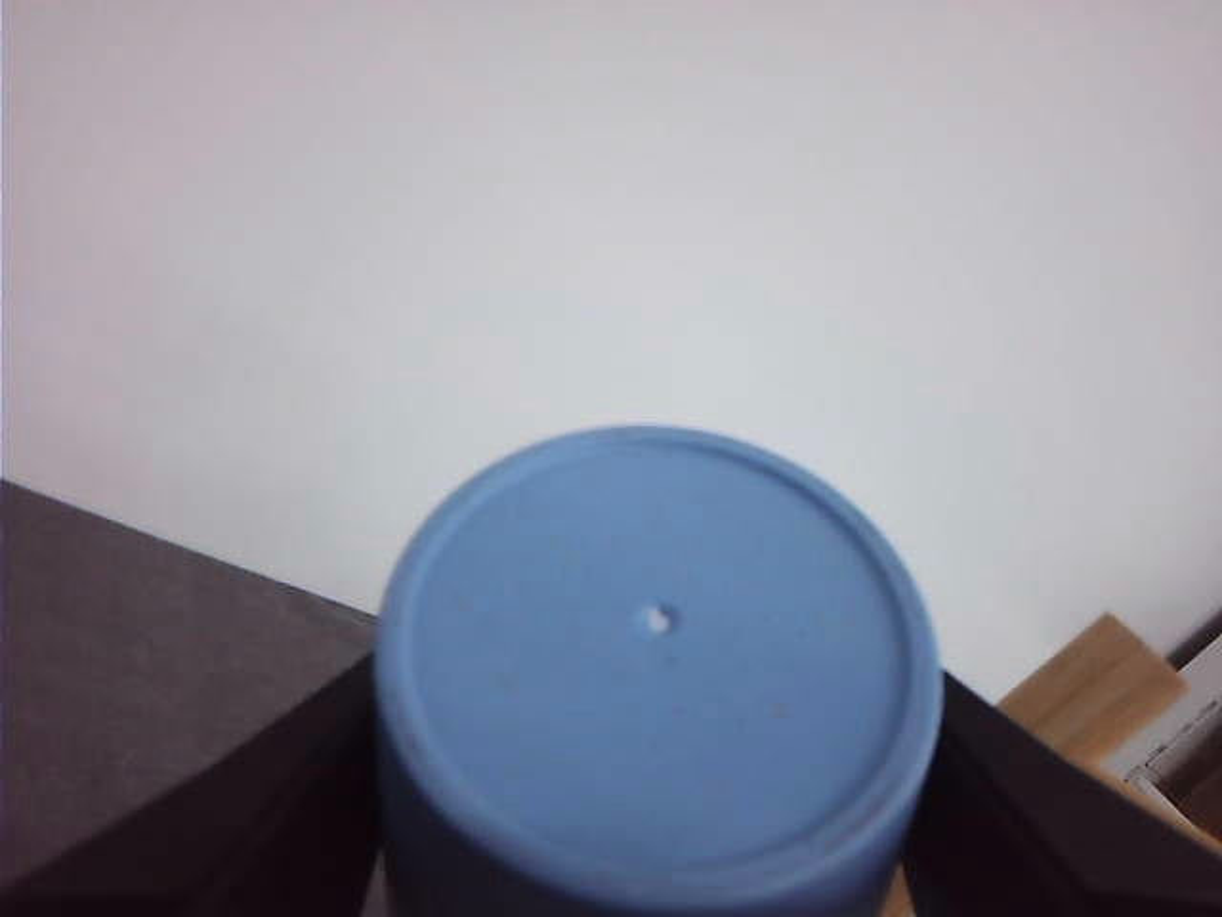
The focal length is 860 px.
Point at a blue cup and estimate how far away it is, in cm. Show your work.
Pixel: (659, 677)
Opposite edges: (376, 668), (938, 672)
Apparent span = √((938 - 376)² + (672 - 668)²) = 562 px
True span ≈ 5.4 cm
Depth = focal length · true span / apparent span = 860 · 5.4 / 562 = 8.3 cm
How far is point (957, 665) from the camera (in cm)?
102.8
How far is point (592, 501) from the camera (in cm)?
9.7
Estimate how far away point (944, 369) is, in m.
0.721
